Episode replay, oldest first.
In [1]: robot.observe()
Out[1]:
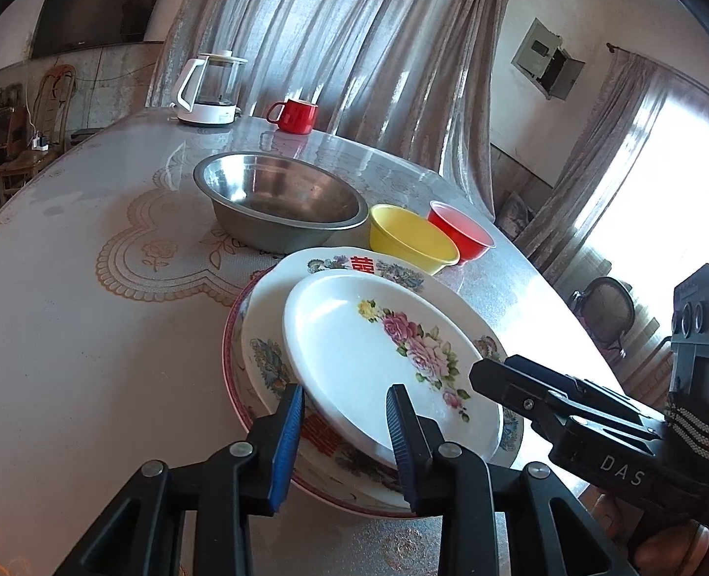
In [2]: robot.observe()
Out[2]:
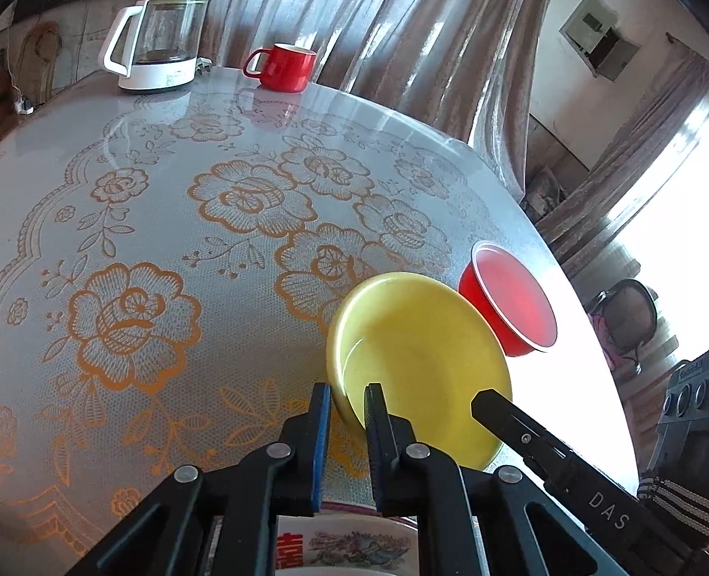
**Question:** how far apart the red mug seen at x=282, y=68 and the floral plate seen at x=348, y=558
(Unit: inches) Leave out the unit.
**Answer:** 23.6

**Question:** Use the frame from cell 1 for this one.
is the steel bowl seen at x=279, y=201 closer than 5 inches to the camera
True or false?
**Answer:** false

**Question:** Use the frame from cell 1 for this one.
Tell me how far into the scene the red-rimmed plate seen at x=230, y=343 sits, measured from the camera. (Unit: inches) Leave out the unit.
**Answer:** 5.5

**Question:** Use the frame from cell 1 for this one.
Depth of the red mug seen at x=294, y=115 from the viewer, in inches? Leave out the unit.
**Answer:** 25.3

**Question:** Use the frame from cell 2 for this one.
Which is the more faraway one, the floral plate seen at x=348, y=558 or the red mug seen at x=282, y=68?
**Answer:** red mug

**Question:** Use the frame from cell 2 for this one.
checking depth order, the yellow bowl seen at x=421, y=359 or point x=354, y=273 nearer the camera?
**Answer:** yellow bowl seen at x=421, y=359

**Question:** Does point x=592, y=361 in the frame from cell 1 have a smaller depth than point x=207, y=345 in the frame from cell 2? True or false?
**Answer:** false

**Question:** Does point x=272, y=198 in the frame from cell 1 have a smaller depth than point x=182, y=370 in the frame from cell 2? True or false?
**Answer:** false

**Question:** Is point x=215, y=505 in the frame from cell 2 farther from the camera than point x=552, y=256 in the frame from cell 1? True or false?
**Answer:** false

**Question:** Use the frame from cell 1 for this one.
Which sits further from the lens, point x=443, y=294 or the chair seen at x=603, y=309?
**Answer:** chair seen at x=603, y=309

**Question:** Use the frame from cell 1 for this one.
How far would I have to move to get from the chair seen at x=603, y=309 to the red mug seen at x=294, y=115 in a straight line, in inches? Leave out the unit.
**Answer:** 85.3

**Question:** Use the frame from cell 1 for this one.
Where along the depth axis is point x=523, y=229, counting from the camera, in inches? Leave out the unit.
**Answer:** 93.4

